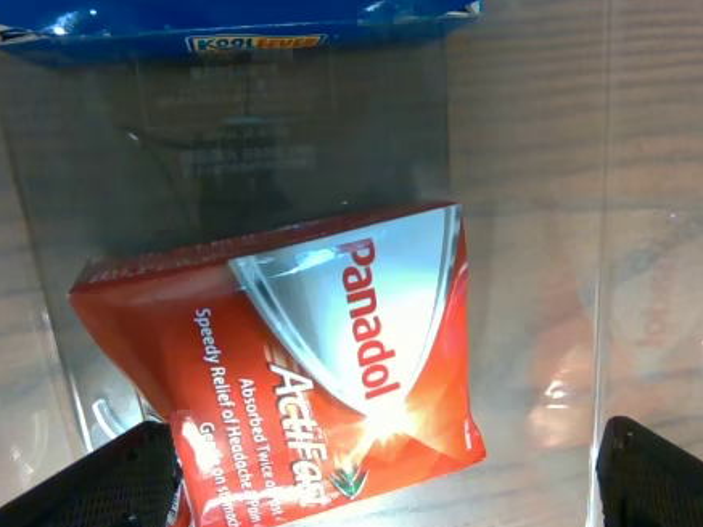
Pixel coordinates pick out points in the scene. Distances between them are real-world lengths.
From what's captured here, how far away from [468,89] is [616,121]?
0.05 metres

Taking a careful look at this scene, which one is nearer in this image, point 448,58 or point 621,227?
point 448,58

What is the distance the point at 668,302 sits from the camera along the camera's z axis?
0.18 meters

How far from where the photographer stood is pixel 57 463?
151mm

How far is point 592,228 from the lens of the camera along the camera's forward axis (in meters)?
0.17

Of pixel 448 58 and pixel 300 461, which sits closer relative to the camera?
pixel 300 461

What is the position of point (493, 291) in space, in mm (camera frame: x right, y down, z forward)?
(46, 9, 167)

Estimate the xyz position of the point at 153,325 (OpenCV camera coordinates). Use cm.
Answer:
(-4.0, 1.2, 10.6)

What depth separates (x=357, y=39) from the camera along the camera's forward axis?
0.441ft

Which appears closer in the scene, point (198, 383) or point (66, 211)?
point (198, 383)

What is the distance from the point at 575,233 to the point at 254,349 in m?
0.11

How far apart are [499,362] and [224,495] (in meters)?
0.10

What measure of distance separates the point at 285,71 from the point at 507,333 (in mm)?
107

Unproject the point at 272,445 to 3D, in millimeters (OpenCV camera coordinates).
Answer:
(-17, 41, 117)

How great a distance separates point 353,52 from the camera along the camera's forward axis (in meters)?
0.14

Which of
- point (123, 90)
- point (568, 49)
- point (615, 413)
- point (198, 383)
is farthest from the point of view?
point (615, 413)

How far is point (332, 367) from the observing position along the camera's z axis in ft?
0.38

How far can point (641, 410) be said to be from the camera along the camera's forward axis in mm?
191

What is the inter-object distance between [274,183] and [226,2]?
51 mm

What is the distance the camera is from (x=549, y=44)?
15.3 cm

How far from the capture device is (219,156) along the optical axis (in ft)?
0.47

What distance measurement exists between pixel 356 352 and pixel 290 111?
0.226 ft

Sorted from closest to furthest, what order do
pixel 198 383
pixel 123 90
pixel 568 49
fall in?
1. pixel 198 383
2. pixel 123 90
3. pixel 568 49
